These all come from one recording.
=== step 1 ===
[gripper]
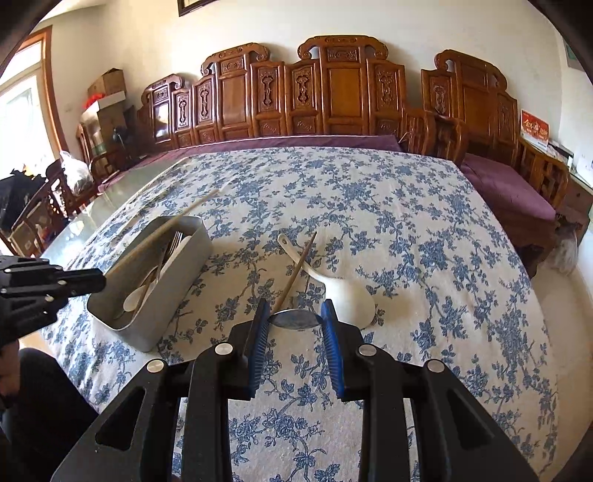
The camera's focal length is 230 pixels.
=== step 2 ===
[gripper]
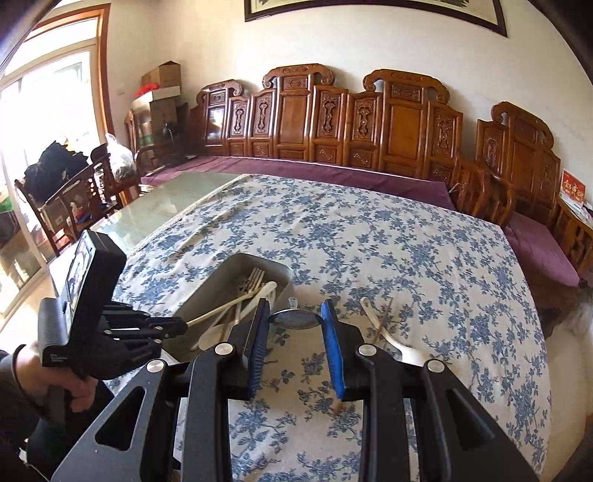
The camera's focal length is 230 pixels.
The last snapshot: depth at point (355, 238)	0.496 m
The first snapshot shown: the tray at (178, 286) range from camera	0.267 m
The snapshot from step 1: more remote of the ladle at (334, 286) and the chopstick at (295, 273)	the chopstick
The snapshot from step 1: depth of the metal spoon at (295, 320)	0.121 m
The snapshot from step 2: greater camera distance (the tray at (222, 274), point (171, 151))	point (171, 151)
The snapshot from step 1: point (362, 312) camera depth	0.226 m
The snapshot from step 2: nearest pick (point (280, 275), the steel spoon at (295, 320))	the steel spoon at (295, 320)
